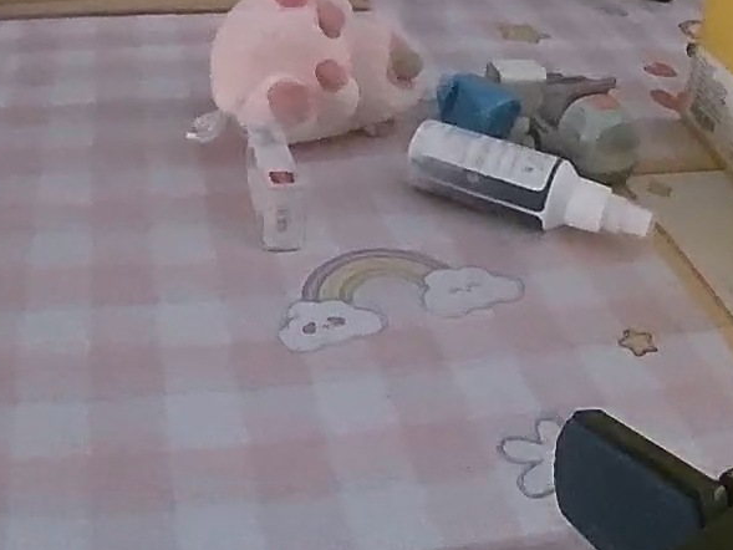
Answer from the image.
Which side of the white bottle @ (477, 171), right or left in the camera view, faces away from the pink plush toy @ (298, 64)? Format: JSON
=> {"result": "right"}
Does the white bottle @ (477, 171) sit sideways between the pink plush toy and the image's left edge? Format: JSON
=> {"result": "no"}
